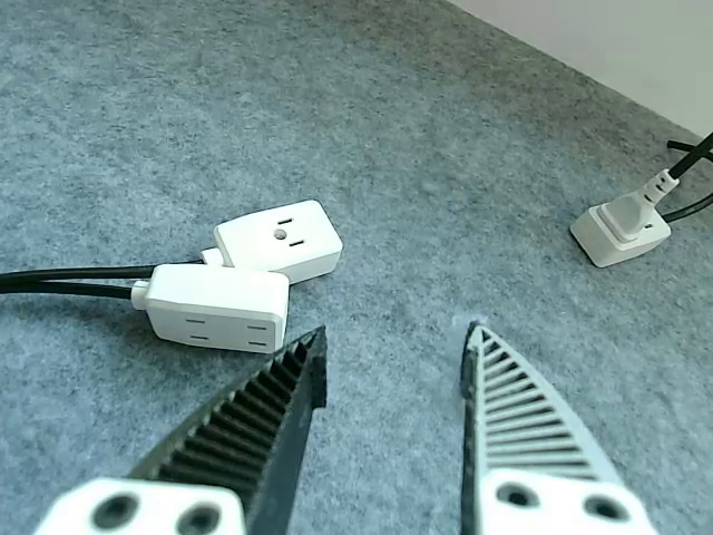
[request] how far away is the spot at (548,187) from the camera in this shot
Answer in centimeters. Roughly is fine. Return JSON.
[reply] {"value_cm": 31}
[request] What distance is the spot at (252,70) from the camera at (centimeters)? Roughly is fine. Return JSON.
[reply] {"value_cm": 30}
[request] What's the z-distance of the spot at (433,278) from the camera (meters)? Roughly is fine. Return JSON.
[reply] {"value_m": 0.24}
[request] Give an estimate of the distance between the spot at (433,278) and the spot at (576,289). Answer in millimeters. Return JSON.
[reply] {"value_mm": 80}
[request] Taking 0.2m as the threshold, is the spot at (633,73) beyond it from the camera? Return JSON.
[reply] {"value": true}
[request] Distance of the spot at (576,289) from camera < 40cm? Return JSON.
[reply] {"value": true}
